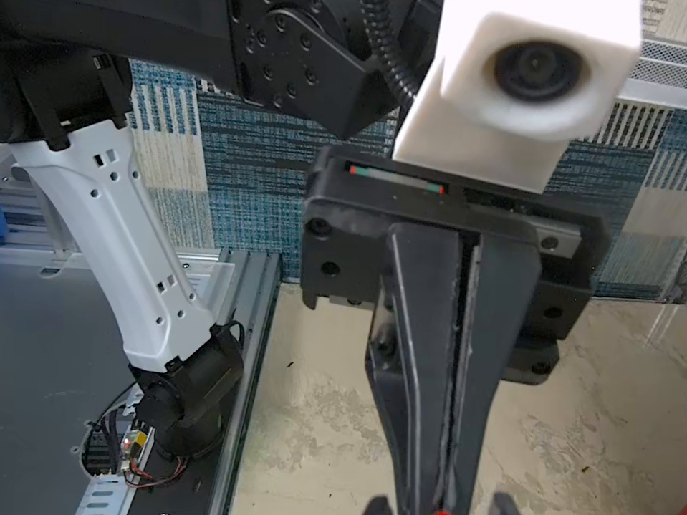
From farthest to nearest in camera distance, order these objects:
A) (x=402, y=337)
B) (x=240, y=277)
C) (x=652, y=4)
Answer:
(x=240, y=277)
(x=652, y=4)
(x=402, y=337)

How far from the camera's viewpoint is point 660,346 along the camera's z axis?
2.289 feet

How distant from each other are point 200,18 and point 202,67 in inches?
0.90

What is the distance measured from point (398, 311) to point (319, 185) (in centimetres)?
4.6

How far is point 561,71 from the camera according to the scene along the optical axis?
9.5 centimetres

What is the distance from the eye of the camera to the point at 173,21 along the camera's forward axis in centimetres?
26.9

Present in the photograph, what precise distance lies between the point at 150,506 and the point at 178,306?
0.646ft

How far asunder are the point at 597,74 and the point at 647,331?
0.794m

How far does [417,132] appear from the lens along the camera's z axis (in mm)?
149

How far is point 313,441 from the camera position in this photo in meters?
0.581

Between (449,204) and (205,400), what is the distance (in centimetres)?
40.5

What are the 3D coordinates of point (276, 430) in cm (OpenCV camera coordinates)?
(-7.1, 18.8, 59.3)

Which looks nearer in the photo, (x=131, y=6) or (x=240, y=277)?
(x=131, y=6)

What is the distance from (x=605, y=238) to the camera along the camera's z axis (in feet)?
0.504

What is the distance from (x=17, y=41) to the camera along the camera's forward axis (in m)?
0.335

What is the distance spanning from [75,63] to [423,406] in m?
0.343

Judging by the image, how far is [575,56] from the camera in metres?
0.091

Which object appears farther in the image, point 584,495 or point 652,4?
point 652,4

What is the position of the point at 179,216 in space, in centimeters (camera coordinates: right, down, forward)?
(-23.9, -5.8, 80.6)

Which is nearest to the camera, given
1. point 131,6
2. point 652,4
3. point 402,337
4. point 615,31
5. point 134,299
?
point 615,31

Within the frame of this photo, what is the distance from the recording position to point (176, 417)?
19.30 inches

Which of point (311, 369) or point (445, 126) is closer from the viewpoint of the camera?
point (445, 126)

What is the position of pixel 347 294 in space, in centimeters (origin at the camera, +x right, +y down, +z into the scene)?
(0.3, 1.2, 18.0)
